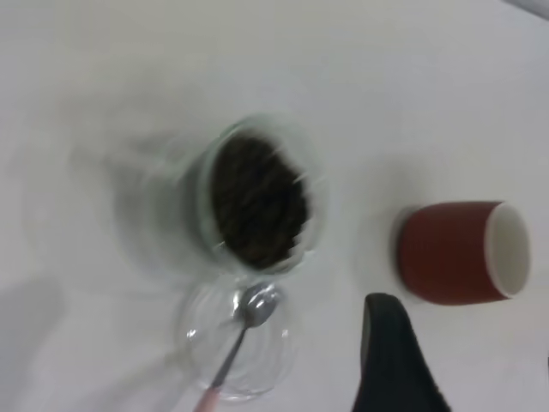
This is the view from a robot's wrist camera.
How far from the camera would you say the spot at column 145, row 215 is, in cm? 32.4
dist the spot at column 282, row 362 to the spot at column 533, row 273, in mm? 411
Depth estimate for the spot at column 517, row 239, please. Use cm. 45.4
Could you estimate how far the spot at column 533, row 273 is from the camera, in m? 0.652
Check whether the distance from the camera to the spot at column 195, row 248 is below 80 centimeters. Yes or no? yes
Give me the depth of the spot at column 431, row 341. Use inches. 19.7
